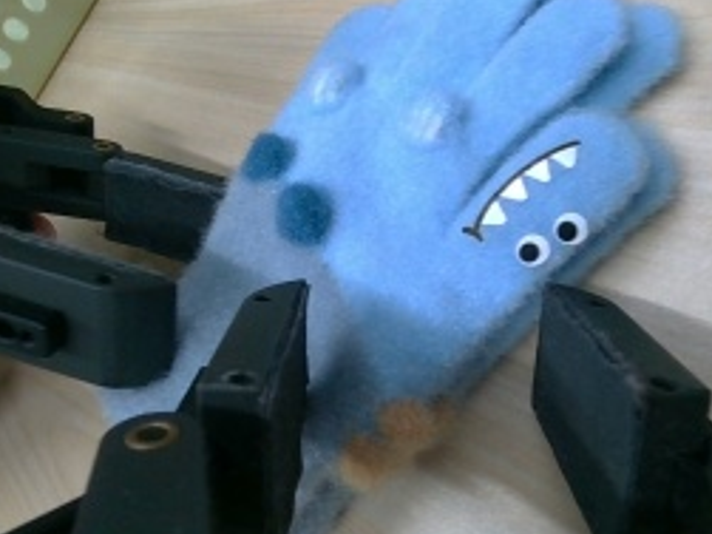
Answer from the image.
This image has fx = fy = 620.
sensor-to-glove at (443, 157) distance: 12 cm
point (43, 52) range from camera: 28 cm
distance camera to point (463, 453): 11 cm
